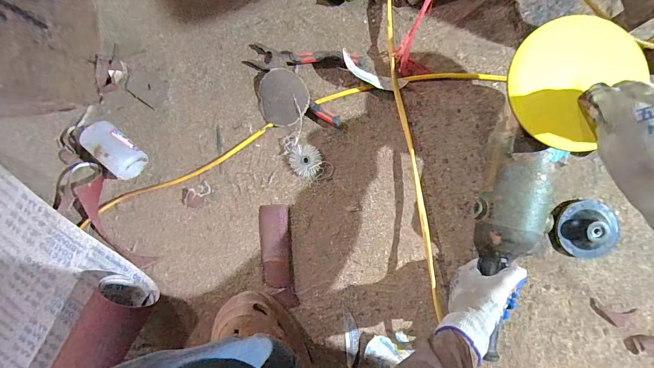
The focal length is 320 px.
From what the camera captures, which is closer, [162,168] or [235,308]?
[235,308]

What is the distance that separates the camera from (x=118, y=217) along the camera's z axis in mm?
525

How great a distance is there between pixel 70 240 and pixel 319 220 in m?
0.398

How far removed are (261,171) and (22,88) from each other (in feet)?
1.055

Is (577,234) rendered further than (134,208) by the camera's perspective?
No

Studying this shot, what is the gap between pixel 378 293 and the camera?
0.506m

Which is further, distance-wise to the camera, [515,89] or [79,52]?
[79,52]

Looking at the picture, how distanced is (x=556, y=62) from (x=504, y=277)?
26.7 centimetres

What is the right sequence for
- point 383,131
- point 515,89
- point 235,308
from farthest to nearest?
point 383,131 > point 235,308 > point 515,89

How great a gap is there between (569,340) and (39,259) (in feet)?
2.770

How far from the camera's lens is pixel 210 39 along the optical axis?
52.2cm

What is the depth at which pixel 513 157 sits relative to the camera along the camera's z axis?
0.418 metres

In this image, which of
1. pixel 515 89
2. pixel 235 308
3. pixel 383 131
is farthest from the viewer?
pixel 383 131

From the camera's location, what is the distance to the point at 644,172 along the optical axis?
0.879 ft

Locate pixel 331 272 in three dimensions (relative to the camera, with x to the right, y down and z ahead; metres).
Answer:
(0.007, 0.139, 0.509)

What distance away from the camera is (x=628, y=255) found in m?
0.492

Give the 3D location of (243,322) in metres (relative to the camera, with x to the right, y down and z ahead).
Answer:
(-0.116, 0.193, 0.449)

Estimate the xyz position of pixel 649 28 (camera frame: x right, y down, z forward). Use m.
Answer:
(0.483, -0.232, 0.484)

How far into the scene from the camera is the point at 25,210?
0.522m

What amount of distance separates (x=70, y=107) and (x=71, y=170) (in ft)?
0.347

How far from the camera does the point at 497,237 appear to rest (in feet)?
1.407

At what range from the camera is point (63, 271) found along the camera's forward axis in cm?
51.5

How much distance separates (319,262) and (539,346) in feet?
1.192
